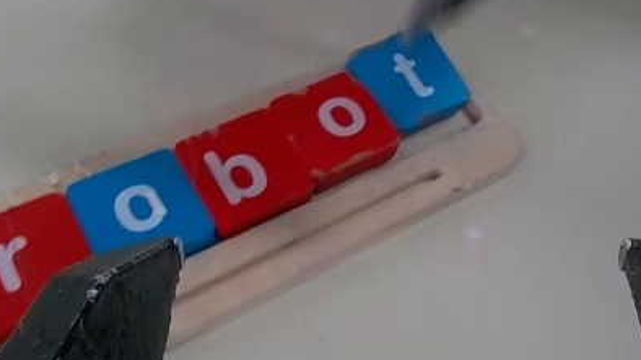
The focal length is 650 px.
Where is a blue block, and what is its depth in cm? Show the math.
Position in the image: (143, 199)
Edges: (87, 235), (197, 194)
Size in pixels = √((197 - 87)² + (235 - 194)²) = 117 px
True size ≈ 3.0 cm
Depth = focal length × true size / size in pixels = 650 × 3.0 / 117 = 16.7 cm
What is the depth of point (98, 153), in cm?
18.4
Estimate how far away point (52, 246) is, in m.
0.166
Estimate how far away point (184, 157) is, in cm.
18.2
